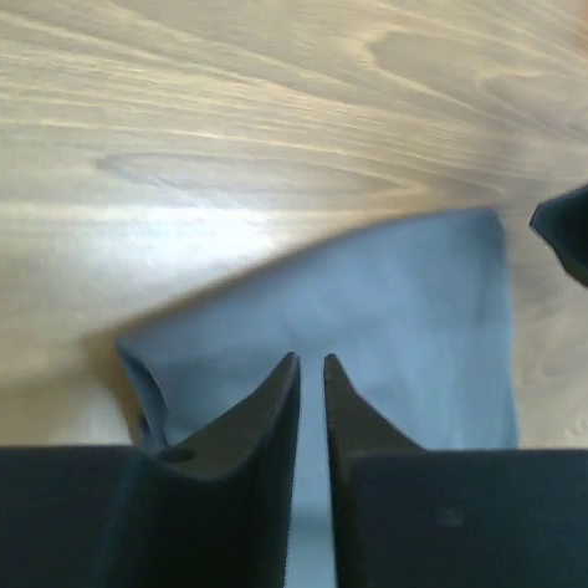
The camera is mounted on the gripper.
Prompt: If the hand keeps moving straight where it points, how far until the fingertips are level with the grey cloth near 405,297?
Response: Looks like 3.6 in.

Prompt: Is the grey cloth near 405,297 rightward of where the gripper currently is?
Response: Yes

